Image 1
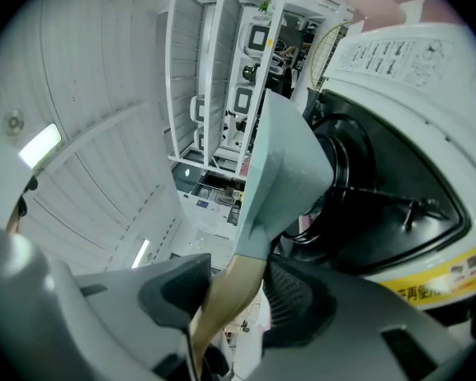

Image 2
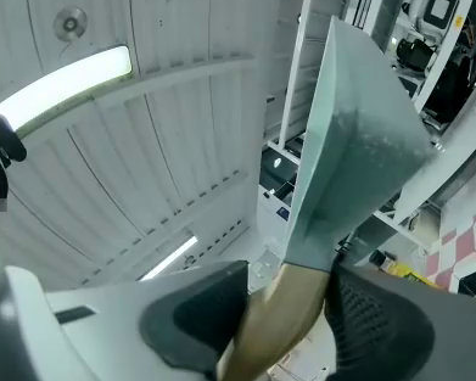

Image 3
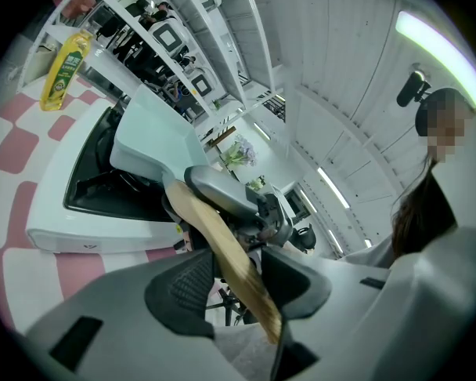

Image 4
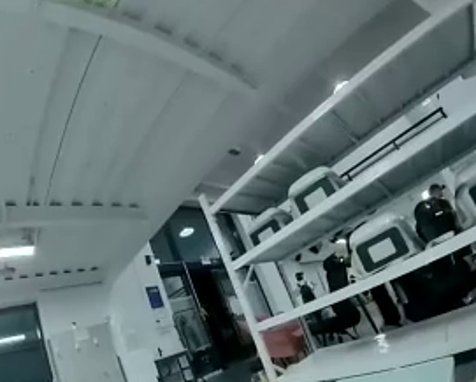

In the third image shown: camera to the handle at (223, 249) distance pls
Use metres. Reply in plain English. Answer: The handle at (223, 249) sits 0.08 meters from the camera.
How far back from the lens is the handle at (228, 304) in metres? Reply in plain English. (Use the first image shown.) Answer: Judging by eye, the handle at (228, 304) is 0.07 meters from the camera.
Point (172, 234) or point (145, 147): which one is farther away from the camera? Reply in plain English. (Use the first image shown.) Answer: Comparing point (172, 234) with point (145, 147), the object at greater depth is point (172, 234).
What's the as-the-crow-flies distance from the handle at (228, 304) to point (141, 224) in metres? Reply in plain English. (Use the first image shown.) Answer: The Euclidean distance from the handle at (228, 304) to point (141, 224) measures 3.08 meters.
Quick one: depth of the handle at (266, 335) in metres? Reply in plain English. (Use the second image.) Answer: Relative to the camera, the handle at (266, 335) sits at a depth of 0.08 meters.
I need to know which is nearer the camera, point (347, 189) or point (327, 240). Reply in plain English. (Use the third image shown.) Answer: Of point (347, 189) and point (327, 240), nearest the camera position is point (347, 189).
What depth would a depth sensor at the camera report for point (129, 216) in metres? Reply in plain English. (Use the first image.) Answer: From the lens, point (129, 216) is about 2.05 meters away.
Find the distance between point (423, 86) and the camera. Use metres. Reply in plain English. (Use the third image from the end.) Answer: The scene depth at point (423, 86) is 0.55 meters.
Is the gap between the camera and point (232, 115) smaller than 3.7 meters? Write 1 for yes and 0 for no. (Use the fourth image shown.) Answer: 1
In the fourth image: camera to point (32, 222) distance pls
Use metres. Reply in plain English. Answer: From where the picture was taken, point (32, 222) is about 2.29 meters away.
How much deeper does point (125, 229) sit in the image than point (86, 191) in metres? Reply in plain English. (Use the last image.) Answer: Measured from the camera, point (125, 229) sits behind point (86, 191) by 0.95 meters.
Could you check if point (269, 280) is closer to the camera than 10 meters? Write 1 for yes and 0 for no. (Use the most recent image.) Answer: 1
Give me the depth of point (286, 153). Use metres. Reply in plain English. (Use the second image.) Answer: Relative to the camera, point (286, 153) sits at a depth of 1.69 meters.
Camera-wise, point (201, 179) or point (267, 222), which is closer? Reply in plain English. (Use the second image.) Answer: From the camera's viewpoint, the closer of point (201, 179) and point (267, 222) is point (201, 179).
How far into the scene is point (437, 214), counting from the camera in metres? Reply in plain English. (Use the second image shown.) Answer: The distance from the camera to point (437, 214) comes out to 1.10 meters.
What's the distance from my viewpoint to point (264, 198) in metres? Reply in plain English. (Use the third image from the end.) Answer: The camera is separated from point (264, 198) by 5.55 meters.
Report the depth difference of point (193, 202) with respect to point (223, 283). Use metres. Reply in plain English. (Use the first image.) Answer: Point (193, 202) sits deeper in the scene than point (223, 283), by 4.92 meters.
